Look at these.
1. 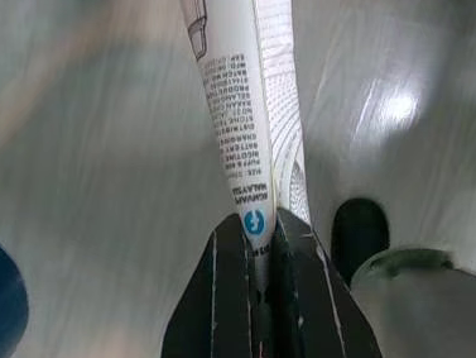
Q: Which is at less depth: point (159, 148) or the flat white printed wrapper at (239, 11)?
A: flat white printed wrapper at (239, 11)
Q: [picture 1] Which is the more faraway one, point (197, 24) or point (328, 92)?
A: point (328, 92)
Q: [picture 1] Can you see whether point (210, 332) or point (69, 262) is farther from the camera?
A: point (69, 262)
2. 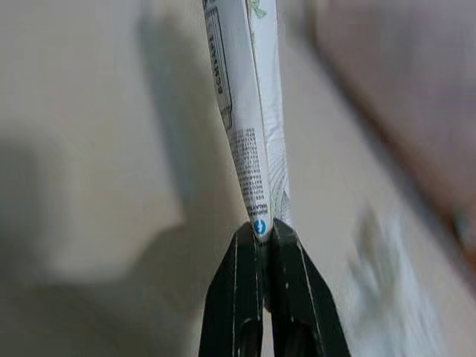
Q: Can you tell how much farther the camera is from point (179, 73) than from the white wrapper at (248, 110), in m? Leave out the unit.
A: 0.038
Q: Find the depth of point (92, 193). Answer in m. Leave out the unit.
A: 0.096
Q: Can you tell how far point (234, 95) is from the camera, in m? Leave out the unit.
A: 0.103
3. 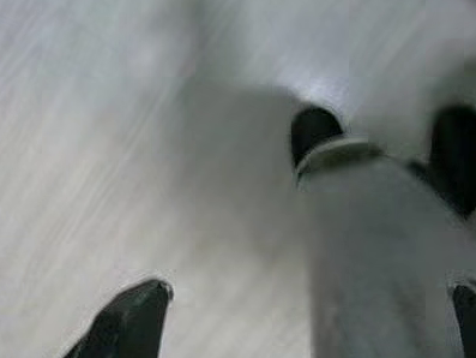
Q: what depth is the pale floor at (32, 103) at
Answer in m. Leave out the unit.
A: 0.559
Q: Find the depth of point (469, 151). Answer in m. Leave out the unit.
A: 0.532
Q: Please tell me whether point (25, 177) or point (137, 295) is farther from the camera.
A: point (25, 177)
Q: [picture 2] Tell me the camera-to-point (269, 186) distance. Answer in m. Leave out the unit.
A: 0.099
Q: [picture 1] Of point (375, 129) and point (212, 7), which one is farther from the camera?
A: point (375, 129)
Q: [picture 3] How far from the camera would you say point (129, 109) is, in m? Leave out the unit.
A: 0.557
